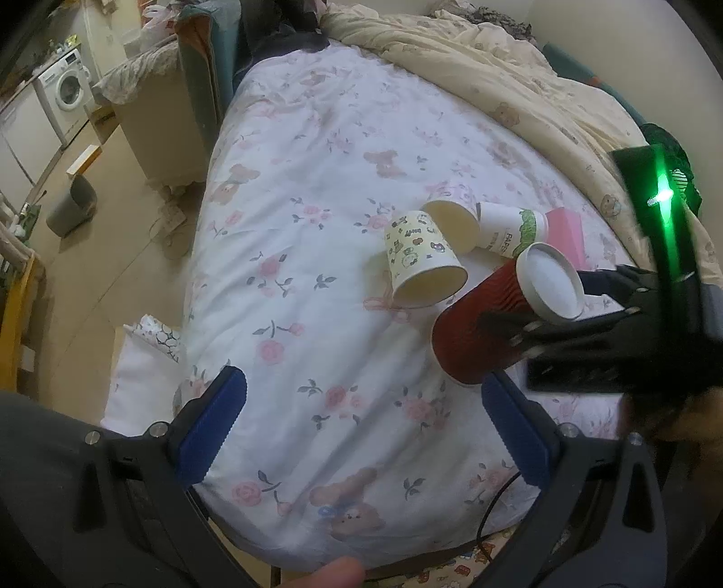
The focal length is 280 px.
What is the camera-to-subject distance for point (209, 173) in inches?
11.89

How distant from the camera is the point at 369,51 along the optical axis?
579 millimetres

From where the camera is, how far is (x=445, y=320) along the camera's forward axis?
23.2cm

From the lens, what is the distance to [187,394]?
0.18 meters

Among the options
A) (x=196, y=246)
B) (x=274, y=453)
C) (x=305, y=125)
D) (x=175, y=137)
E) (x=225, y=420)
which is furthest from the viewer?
(x=175, y=137)

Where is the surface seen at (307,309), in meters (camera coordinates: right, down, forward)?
(-0.048, 0.016, 0.235)

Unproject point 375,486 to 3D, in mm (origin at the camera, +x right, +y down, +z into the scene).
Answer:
(9, 147, 171)

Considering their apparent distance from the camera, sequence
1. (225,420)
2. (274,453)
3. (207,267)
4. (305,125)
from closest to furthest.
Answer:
(225,420)
(274,453)
(207,267)
(305,125)

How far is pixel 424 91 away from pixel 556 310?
554mm

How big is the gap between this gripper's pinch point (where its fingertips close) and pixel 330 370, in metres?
0.09

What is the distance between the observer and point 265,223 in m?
0.26

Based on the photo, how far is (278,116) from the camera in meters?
0.35

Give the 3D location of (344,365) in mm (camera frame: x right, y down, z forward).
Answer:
(-15, 60, 218)

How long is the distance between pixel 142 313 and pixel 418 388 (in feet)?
2.81

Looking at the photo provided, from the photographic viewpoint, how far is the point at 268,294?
0.755 ft

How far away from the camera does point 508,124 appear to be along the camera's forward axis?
0.44 m

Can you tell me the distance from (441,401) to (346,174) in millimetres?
275

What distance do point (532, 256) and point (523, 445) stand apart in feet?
0.41

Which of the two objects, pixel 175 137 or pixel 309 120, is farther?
pixel 175 137

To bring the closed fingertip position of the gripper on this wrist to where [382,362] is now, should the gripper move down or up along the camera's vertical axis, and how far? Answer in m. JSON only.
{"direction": "down", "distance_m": 0.025}

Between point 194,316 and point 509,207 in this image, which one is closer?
point 194,316

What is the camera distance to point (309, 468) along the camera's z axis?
16.7 cm

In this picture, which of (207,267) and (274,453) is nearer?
(274,453)

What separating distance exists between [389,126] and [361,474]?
1.489ft

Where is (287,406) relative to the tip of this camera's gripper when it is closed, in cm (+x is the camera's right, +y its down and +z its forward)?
(-5.5, 5.0, 5.6)

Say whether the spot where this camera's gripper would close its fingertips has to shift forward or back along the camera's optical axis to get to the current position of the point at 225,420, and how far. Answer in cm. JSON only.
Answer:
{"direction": "back", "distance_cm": 4.7}

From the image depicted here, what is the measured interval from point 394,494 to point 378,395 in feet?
0.28
